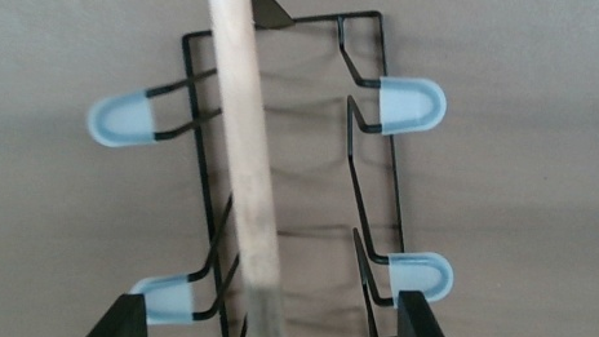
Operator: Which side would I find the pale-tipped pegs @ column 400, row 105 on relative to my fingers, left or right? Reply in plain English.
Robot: To bring the tool in line with the pale-tipped pegs @ column 400, row 105, nudge it right.
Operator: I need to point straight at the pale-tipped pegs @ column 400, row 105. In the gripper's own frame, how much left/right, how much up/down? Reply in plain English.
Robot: In the gripper's frame, pointing the fingers straight at the pale-tipped pegs @ column 400, row 105 calls for a shift of 4.6 cm to the right and 6.5 cm up.
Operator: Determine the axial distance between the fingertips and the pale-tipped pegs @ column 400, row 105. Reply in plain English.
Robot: The approach depth from the fingertips to the pale-tipped pegs @ column 400, row 105 is about 2.8 cm.
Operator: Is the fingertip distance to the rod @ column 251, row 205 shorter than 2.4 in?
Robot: yes
